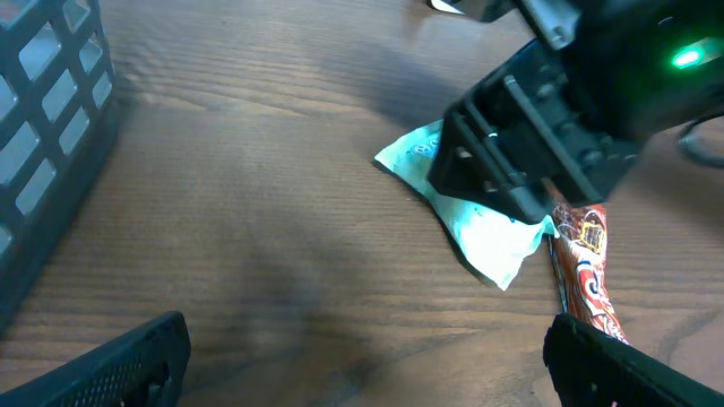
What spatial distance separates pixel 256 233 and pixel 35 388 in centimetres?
16.9

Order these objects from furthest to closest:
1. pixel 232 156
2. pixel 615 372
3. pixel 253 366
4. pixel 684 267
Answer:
pixel 684 267 > pixel 232 156 > pixel 253 366 > pixel 615 372

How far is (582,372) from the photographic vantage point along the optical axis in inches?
3.00

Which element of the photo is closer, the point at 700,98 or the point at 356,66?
the point at 700,98

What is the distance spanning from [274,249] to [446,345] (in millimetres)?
116

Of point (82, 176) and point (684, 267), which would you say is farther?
point (684, 267)

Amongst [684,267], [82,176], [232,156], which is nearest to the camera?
[82,176]

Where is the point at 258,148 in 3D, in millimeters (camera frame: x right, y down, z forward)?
(-77, -41, 268)

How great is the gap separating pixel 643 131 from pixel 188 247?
0.754 feet

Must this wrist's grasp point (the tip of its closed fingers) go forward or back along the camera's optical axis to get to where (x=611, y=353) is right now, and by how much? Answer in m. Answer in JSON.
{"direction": "back", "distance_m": 0.026}

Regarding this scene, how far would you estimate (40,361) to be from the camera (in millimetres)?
168

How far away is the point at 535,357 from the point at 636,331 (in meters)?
0.082

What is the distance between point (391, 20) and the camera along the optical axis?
1.365 feet

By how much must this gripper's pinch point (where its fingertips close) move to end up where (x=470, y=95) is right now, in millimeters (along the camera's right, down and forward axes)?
(46, -80, 62)

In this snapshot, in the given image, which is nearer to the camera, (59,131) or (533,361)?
(59,131)

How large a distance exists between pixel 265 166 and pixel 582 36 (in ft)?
0.651

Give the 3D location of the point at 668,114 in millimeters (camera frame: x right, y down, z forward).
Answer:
(109, -32, 130)

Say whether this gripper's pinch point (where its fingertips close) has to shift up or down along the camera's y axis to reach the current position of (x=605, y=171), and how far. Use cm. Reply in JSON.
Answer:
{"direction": "up", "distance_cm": 4.7}

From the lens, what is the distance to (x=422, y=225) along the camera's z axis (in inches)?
10.13

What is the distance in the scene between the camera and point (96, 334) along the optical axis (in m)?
0.179

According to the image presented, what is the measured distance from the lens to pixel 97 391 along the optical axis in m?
0.067

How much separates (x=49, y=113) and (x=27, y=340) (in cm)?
10.7

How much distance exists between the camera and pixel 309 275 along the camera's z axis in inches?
8.65

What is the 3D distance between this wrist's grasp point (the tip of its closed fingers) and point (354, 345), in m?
0.115

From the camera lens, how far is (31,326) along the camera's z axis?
17.5 centimetres

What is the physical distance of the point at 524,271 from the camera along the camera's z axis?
25.2 centimetres

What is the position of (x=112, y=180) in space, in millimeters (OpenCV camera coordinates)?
(-158, -15, 229)
